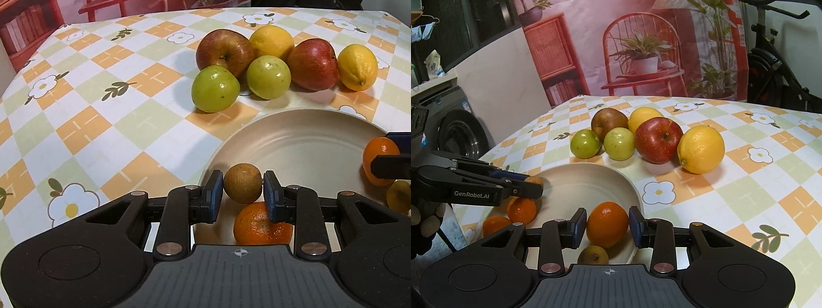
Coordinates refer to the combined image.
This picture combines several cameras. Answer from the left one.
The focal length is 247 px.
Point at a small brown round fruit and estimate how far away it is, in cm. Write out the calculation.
Pixel: (243, 175)
Endpoints: (243, 162), (243, 204)
Apparent size = 204 − 162 = 42 px
Real size ≈ 2.7 cm
Depth = focal length × real size / apparent size = 247 × 2.7 / 42 = 15.9 cm
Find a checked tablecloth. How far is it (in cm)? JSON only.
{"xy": [115, 80], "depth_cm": 29.3}
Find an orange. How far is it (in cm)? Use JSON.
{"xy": [262, 226], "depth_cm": 13.3}
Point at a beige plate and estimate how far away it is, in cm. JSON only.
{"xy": [298, 126], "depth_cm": 22.4}
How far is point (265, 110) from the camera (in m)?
0.262
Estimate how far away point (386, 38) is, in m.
0.428
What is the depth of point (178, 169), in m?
0.206
